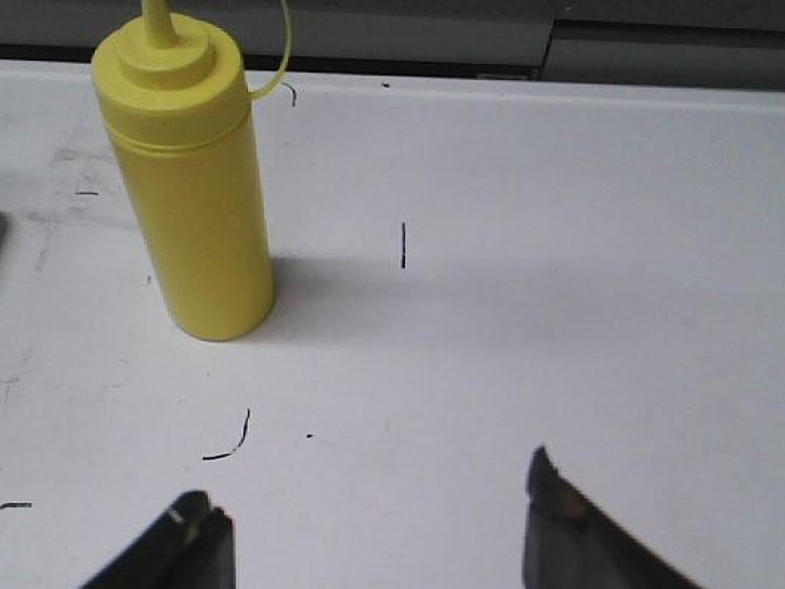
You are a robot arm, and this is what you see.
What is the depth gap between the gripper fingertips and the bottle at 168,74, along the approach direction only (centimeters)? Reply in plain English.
The gripper's remaining advance to be level with the bottle at 168,74 is 20.1 centimeters.
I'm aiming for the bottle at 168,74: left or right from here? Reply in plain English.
The bottle at 168,74 lies to the gripper's left.
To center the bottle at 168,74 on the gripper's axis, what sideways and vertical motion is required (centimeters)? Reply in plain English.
The sideways and vertical offset from the gripper's axis to the bottle at 168,74 is 7.8 centimeters to the left and 6.7 centimeters up.
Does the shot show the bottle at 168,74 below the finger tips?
No.
